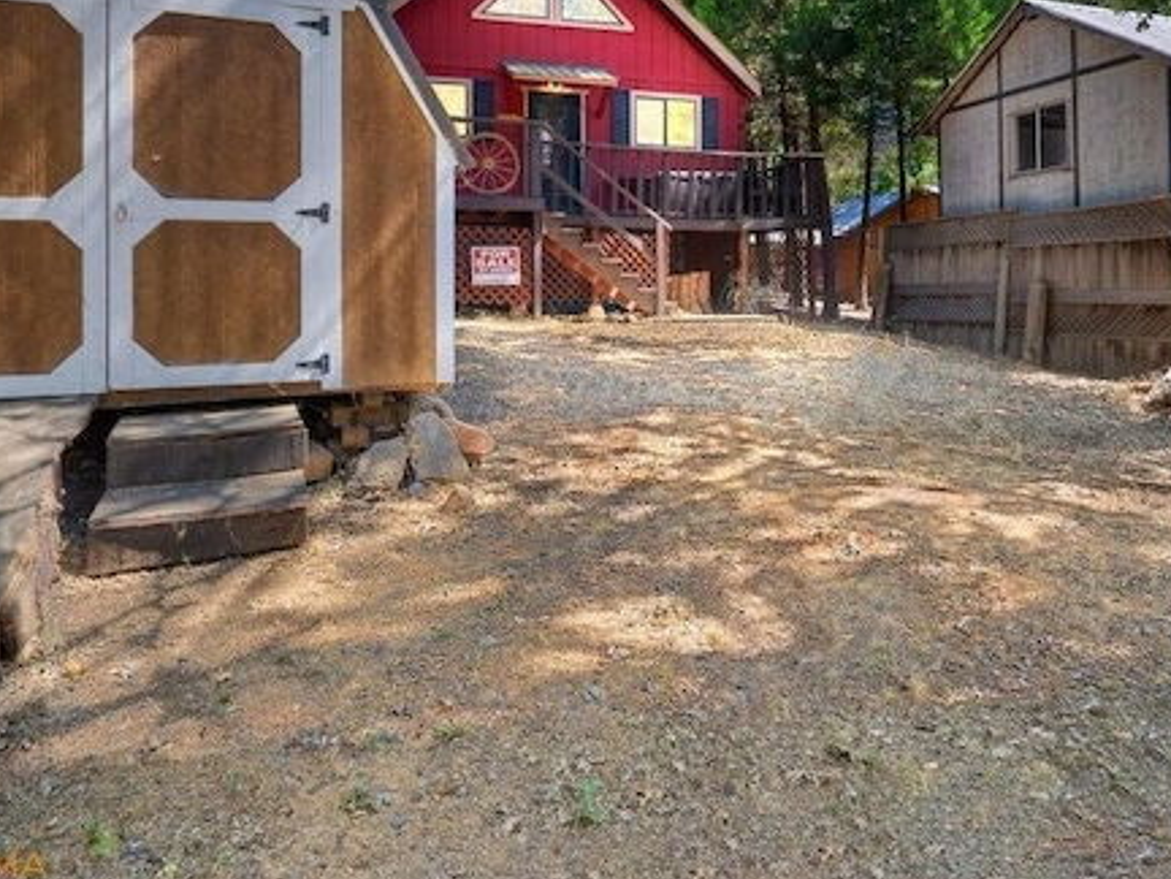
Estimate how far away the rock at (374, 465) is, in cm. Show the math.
Opposite edges: (351, 466), (409, 466)
Real size ≈ 29.9 cm
Size in pixels = 409 − 351 = 58 px
Focal length ≈ 1020 px
Distance = focal length × real size / size in pixels = 1020 × 29.9 / 58 = 525.8 cm
